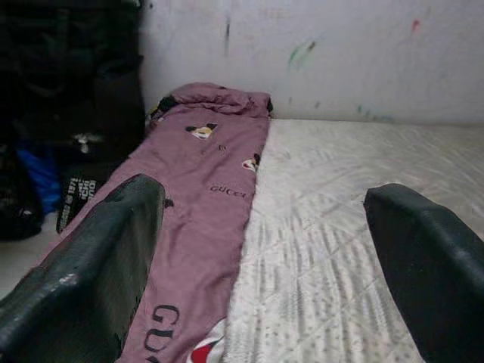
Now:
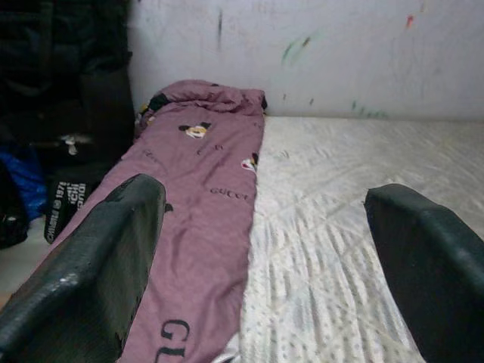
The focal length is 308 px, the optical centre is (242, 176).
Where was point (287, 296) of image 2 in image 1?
[275, 288]
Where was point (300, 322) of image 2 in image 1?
[285, 313]
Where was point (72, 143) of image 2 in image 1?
[84, 141]
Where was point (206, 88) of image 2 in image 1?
[213, 91]
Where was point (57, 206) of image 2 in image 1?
[68, 201]
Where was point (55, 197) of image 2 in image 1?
[67, 193]
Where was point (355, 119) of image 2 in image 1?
[360, 123]
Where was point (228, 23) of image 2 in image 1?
[236, 28]
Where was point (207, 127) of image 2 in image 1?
[213, 128]
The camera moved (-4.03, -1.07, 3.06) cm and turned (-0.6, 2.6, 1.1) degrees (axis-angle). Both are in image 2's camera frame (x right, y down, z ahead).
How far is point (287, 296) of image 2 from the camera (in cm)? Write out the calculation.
Same point in image 1: (275, 288)
Lens distortion: small
Without the rotation = (275, 288) rotated by (0.6, -2.6, -1.1) degrees = (263, 283)
Disparity in x = 263 − 287 = -24 px
Pixels from centre = 263 − 242 = 21 px
Depth = (focal length × move right − pixels from centre × move ahead) ÷ disparity = (308 × (-4.03) − 21 × 3.06) ÷ (-24) = (-1241.24 − 64.26) ÷ (-24) = -1305.5 ÷ (-24) = 54.4 cm
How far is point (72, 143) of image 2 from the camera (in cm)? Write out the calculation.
Same point in image 1: (84, 141)
Lens distortion: small
Without the rotation = (84, 141) rotated by (0.6, -2.6, -1.1) degrees = (65, 140)
Disparity in x = 65 − 72 = -7 px, too small to triangulate
Depth ≈ 111.3 cm
